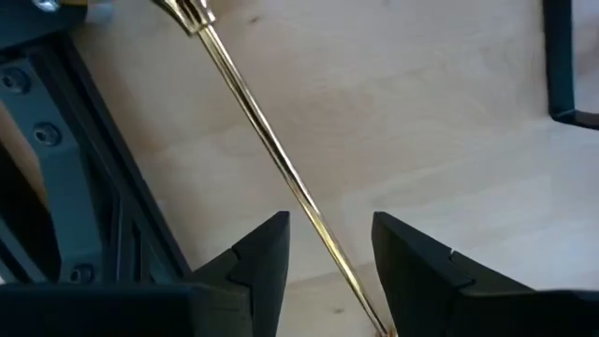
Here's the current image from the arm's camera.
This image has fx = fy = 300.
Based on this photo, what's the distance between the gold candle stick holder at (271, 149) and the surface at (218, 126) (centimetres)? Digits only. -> 2.7
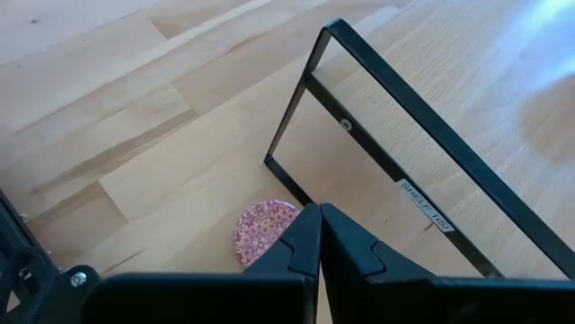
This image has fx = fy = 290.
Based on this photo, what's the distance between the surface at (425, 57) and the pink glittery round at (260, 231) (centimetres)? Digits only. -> 16.9
